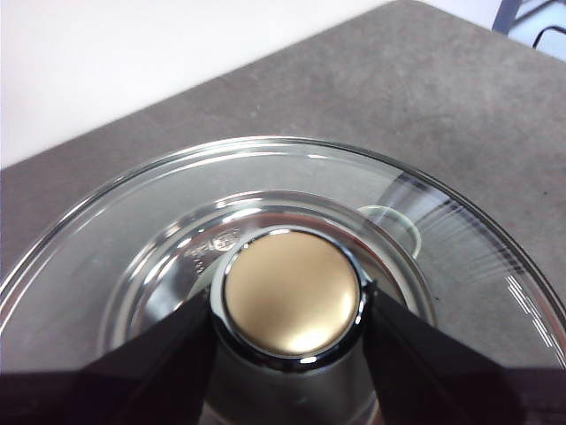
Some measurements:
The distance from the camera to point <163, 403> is 3 inches.
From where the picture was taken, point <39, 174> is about 23 inches away.
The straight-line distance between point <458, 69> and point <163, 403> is 33 inches.
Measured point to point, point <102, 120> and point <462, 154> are 22 inches apart.
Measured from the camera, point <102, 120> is 26 inches away.
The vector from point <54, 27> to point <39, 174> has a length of 8 inches.
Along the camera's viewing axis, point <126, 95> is 26 inches out.
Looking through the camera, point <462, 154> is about 24 inches away.
